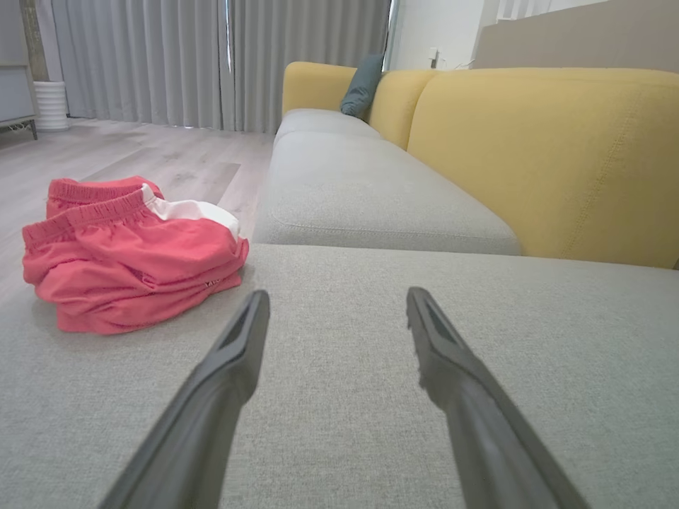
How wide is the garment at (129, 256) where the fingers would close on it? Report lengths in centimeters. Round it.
Around 12 cm, I'd say.

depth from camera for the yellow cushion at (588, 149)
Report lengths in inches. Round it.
Estimated at 25 in.

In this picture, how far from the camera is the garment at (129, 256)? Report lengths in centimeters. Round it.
Roughly 28 cm.

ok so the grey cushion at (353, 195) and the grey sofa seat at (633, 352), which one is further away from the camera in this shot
That's the grey cushion.

